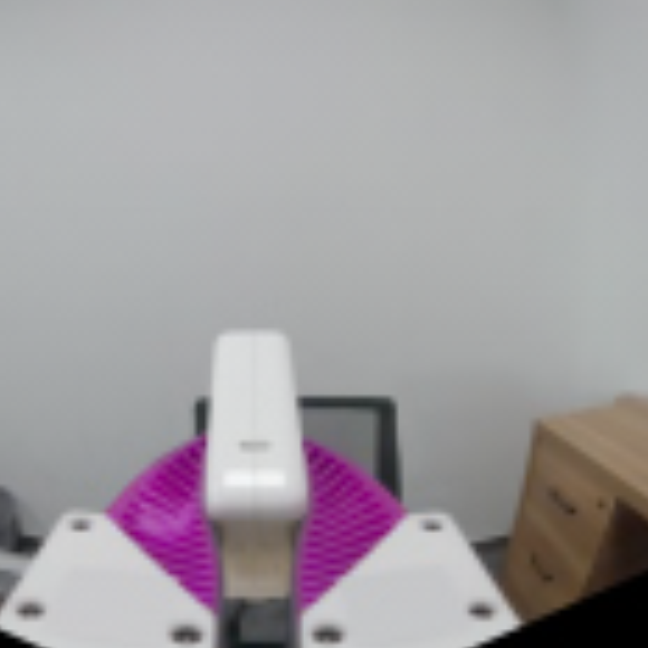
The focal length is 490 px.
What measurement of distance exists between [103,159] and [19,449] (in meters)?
1.013

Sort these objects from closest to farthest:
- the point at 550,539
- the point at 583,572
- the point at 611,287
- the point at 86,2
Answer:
the point at 583,572 < the point at 550,539 < the point at 86,2 < the point at 611,287

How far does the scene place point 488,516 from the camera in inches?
64.91

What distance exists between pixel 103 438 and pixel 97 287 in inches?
19.14

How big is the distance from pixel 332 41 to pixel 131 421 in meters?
1.336

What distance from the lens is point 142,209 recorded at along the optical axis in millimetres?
1325

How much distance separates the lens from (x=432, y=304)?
4.910ft

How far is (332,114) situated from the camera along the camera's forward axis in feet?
4.457

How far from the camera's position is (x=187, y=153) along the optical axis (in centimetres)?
131.7

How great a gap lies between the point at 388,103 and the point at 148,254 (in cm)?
85.8

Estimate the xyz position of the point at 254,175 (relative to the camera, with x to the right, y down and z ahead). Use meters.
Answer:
(-0.197, -0.425, 1.356)

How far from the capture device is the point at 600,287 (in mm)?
1495

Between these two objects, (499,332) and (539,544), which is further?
(499,332)

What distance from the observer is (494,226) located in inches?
58.70

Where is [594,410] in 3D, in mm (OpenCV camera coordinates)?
(754, 264, 1187)

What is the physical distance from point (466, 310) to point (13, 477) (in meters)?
1.626

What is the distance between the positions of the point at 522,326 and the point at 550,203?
0.424 metres

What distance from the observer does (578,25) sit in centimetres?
133.6

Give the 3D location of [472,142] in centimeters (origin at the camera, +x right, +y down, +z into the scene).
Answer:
(48.8, -55.7, 143.7)

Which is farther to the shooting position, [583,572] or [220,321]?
[220,321]

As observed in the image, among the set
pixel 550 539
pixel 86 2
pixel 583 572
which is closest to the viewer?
pixel 583 572

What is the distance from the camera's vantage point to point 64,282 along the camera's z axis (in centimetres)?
132.4

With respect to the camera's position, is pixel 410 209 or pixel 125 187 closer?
pixel 125 187
